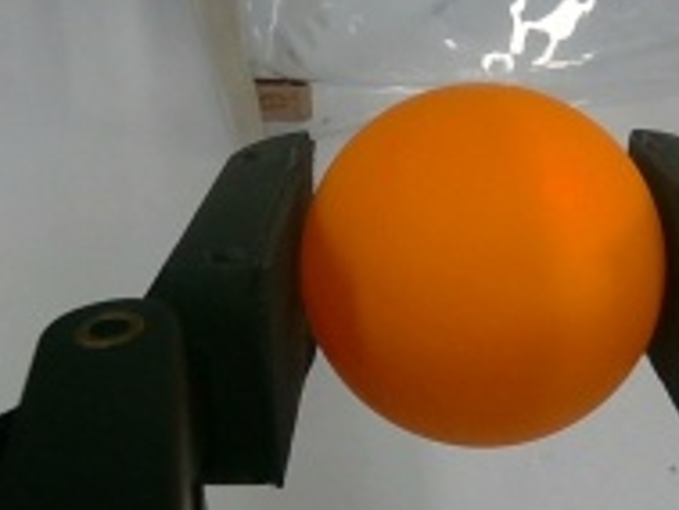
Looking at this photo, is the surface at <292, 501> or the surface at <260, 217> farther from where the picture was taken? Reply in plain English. The surface at <292, 501> is the more distant one.
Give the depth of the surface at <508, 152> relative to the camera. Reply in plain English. The camera is 8.7 cm from the surface at <508, 152>.
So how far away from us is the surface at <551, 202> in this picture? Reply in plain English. I'd say 8.3 cm.
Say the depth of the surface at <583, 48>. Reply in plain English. 28.8 cm from the camera.
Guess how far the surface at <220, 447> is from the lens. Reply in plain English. It's about 8.4 cm away.
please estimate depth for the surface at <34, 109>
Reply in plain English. It's about 31.5 cm away.
